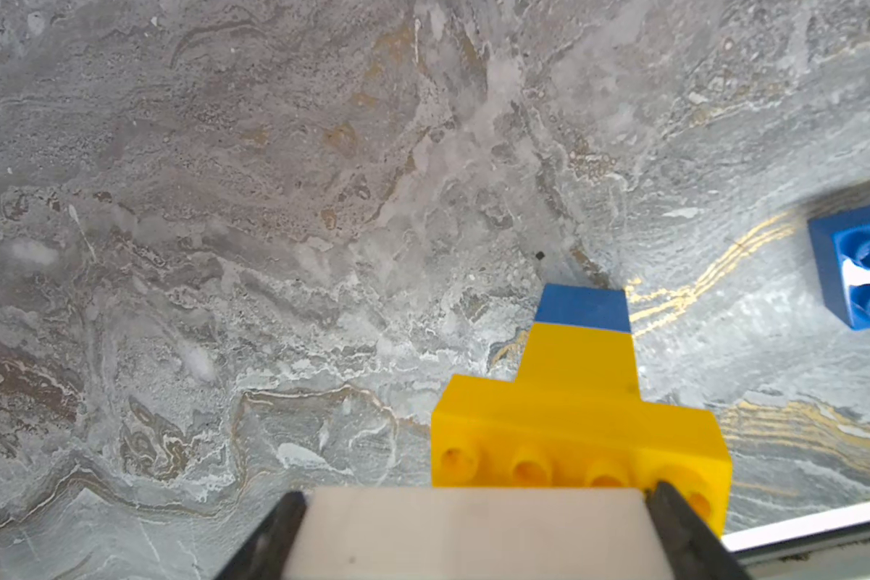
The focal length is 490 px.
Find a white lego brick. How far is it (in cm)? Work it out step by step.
Pixel: (419, 572)
Endpoints: (283, 571), (670, 571)
Span in pixels = 670 - 283 = 387 px
True span ≈ 5.6 cm
Depth = focal length · true span / span in pixels = 490 · 5.6 / 387 = 7.1 cm
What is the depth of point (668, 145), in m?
0.176
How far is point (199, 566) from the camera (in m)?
0.284
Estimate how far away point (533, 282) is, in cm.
19.9
